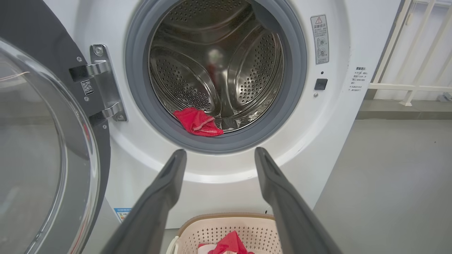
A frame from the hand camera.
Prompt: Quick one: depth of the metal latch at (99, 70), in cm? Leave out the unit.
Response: 30.7

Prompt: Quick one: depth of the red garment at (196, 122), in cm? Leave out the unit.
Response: 46.2

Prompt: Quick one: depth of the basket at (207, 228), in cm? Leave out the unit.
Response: 52.4

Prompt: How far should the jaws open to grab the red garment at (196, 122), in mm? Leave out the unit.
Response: 69

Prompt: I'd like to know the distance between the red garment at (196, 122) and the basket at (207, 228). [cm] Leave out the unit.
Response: 32.5

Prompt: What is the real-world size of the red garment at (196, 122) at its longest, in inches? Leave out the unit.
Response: 5.4

